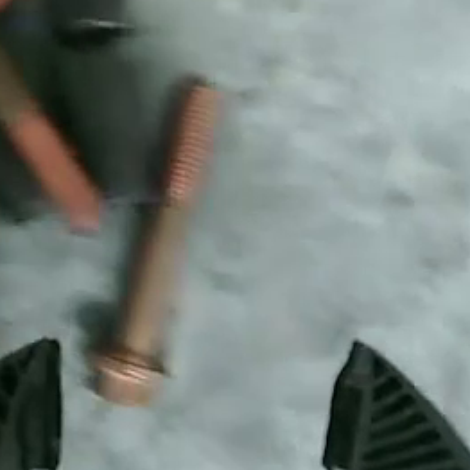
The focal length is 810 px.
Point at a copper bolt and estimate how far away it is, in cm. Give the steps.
Position in the image: (128, 370)
Edge pixels: (115, 403), (218, 110)
Size in the image = sqrt((218 - 115)**2 + (403 - 110)**2) = 311 px
Physical size ~ 7.1 cm
Distance from the camera = focal length * physical size / size in the image = 810 * 7.1 / 311 = 18.5 cm
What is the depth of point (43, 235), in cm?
19.1
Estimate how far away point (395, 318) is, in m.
0.187
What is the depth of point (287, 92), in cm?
18.9
